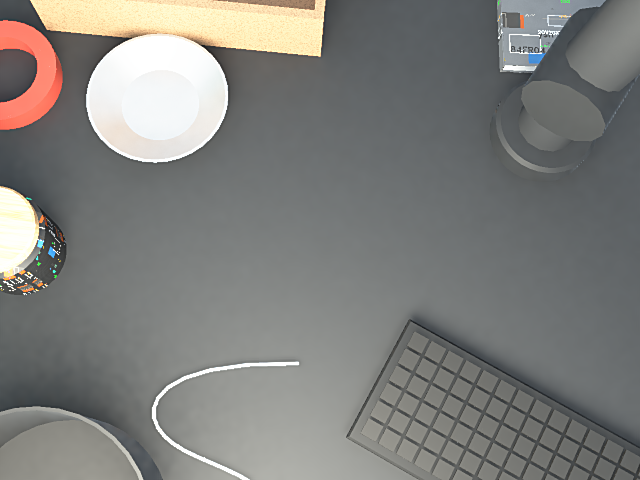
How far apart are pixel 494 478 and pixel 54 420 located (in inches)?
16.35

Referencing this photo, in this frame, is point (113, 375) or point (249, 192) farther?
point (249, 192)

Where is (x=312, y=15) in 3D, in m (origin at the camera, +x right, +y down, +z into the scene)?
(-0.008, -0.226, 0.787)

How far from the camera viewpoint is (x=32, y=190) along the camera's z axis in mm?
804

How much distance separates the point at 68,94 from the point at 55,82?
0.021 m

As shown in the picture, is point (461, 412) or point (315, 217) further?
point (315, 217)

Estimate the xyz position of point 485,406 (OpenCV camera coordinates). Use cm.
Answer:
(15.9, 16.0, 75.0)

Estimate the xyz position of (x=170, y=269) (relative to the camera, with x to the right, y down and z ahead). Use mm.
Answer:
(-151, 30, 788)

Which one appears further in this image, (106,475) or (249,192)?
(249,192)

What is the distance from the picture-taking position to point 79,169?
31.98 inches

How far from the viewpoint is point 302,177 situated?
820 millimetres

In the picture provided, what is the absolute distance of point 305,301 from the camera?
0.785 metres

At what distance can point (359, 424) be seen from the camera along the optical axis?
2.431 feet

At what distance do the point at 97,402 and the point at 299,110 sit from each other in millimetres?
363

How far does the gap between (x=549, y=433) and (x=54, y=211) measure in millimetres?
537

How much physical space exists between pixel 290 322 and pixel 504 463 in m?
0.244

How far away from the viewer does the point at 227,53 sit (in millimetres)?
855

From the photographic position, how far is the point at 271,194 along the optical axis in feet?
2.669

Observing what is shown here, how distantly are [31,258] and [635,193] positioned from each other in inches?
24.09

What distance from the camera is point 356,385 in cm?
76.5

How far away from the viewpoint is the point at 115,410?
749mm
